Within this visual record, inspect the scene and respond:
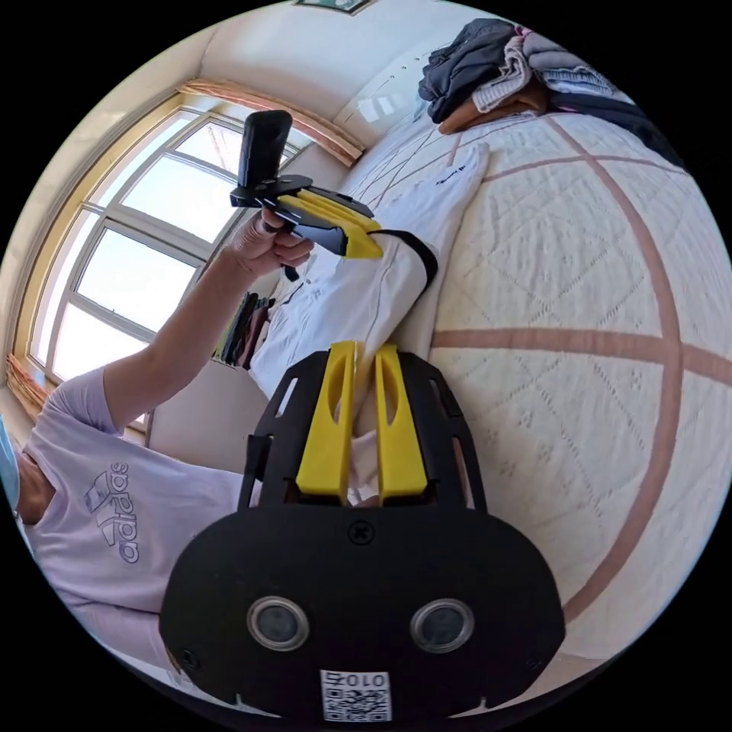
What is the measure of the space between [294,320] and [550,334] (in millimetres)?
427

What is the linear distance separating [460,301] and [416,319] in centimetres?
3.7

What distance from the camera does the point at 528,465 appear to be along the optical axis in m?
0.075

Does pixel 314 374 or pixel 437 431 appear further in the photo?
pixel 314 374

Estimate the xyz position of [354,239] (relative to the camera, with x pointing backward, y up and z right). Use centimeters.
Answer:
(-14.6, 10.3, -0.6)

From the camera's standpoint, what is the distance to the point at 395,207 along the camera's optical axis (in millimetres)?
300

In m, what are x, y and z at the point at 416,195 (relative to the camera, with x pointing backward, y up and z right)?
(-0.260, 0.275, 0.083)

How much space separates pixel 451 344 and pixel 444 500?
3.98 inches

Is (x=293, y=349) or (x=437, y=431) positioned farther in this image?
(x=293, y=349)

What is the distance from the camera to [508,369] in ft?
0.320

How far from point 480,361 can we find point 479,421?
0.113 ft

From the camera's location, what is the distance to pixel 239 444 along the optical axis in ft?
4.805

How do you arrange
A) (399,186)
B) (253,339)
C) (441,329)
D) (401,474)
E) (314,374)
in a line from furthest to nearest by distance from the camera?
1. (253,339)
2. (399,186)
3. (441,329)
4. (314,374)
5. (401,474)

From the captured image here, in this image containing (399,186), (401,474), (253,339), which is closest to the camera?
(401,474)

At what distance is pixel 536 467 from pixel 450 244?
177 millimetres

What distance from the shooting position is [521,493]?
2.88 inches

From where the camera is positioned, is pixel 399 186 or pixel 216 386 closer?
pixel 399 186

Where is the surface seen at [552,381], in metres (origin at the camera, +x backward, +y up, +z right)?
(-0.077, -0.004, 0.089)

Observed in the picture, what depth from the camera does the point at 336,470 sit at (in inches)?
2.53

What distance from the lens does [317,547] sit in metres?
0.042

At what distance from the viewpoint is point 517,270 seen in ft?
0.346

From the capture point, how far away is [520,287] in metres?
0.102

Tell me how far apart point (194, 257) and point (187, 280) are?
0.177m
